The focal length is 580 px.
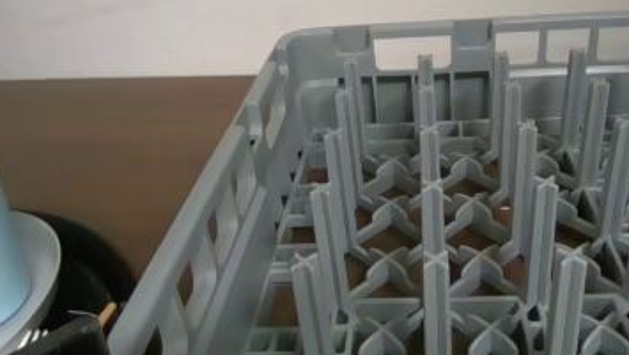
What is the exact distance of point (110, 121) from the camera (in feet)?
1.99

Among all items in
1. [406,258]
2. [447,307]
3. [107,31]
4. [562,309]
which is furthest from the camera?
[107,31]

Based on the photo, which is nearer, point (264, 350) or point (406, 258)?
point (264, 350)

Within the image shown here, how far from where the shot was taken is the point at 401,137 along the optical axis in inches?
18.56

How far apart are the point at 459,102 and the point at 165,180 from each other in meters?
0.25

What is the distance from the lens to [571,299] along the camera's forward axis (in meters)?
0.23

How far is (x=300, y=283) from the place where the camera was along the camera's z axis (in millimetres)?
244

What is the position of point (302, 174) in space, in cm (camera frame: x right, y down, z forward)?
(-0.8, -0.3, 44.2)

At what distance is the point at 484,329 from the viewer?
28.5 cm

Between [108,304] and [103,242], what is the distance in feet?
0.18

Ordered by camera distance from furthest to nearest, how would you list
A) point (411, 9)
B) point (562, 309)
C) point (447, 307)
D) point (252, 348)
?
1. point (411, 9)
2. point (252, 348)
3. point (447, 307)
4. point (562, 309)

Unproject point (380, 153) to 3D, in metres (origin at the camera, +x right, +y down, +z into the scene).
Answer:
(0.053, -0.019, 0.454)

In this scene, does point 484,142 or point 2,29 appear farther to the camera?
point 2,29

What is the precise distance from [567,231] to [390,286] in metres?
0.12

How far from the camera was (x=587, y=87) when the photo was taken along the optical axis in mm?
420

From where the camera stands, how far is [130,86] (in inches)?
26.86

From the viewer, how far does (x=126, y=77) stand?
0.71 metres

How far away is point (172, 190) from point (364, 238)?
0.18 meters

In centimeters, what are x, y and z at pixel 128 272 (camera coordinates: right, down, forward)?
(-11.3, 5.8, 37.5)

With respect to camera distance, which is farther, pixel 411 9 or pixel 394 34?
pixel 411 9

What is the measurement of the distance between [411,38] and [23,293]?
323 millimetres

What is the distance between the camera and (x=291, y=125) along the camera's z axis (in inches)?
17.34

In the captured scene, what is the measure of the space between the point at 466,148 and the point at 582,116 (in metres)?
0.09
